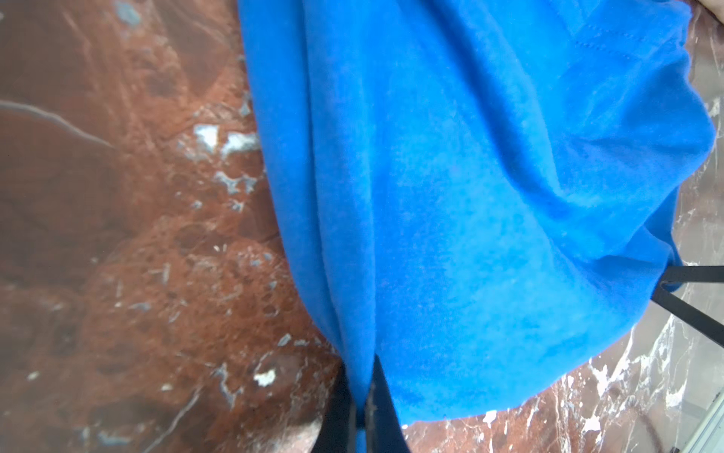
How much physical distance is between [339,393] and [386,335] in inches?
1.03

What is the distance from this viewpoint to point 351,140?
0.077 m

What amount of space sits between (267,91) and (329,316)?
0.222ft

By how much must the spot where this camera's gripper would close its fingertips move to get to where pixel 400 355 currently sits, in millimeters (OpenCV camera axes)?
(16, -6, 1)

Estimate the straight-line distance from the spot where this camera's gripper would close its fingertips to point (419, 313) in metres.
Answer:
0.030

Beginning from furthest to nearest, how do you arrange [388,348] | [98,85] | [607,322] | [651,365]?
[651,365], [607,322], [388,348], [98,85]

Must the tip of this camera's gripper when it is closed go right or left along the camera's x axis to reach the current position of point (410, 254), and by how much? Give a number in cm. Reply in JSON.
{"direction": "right", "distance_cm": 1.9}

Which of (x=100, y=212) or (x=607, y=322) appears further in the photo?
(x=607, y=322)

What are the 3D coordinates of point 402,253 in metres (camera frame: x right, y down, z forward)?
(0.015, 0.010, 0.091)

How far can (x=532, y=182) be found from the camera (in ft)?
0.326

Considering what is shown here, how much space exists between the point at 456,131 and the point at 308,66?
52mm

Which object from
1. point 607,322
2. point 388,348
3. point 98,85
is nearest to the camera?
point 98,85

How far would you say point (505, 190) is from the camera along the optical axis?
0.097 m

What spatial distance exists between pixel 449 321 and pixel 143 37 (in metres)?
0.124

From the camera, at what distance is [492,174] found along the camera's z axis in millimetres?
95

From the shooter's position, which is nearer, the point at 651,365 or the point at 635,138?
the point at 635,138

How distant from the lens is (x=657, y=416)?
0.859ft

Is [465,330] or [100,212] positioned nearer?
[100,212]

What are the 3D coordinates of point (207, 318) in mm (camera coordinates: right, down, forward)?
(-46, 26, 76)

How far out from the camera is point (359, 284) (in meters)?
0.083

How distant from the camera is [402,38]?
80 millimetres

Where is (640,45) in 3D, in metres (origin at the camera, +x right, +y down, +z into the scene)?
(0.154, -0.092, 0.139)

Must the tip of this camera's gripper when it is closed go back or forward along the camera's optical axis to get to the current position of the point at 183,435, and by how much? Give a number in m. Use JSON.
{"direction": "back", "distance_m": 0.018}

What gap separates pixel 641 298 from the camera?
13.9 centimetres

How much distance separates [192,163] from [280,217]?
27 millimetres

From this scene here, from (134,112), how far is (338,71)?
5.4cm

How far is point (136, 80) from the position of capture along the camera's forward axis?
64 mm
